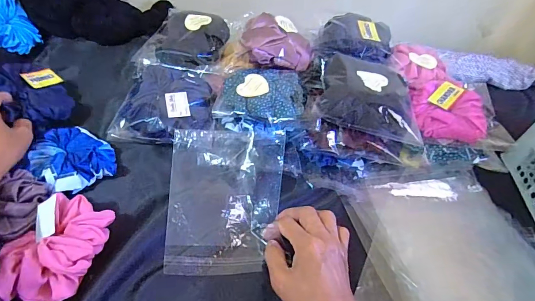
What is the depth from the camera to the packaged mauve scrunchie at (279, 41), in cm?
55.2
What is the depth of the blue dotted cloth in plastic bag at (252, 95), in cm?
50.2
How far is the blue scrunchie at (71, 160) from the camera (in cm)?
45.9
